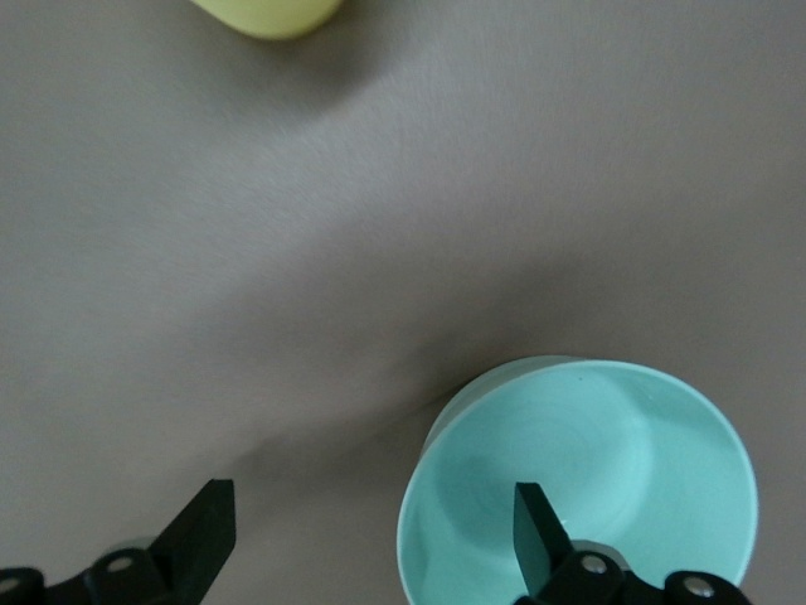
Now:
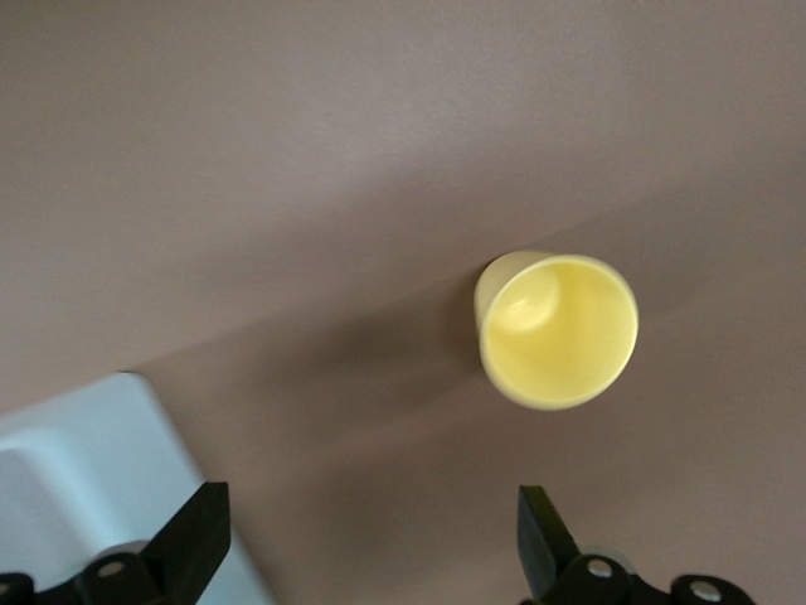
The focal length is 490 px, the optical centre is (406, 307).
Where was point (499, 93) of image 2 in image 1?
out of view
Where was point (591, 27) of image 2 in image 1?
out of view
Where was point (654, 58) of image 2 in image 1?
out of view
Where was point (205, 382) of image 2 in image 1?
out of view
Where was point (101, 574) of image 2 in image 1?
on the gripper
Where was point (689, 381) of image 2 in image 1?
[656, 136]
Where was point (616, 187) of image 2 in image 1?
out of view
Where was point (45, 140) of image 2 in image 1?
out of view
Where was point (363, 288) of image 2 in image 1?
out of view
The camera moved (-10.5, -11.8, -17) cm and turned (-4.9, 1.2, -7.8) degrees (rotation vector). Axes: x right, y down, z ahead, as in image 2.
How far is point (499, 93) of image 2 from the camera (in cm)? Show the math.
Same point in image 1: out of view, so can't triangulate
Depth ≈ 28.5 cm
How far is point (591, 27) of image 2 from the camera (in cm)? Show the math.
Same point in image 1: out of view, so can't triangulate
Depth ≈ 27.6 cm
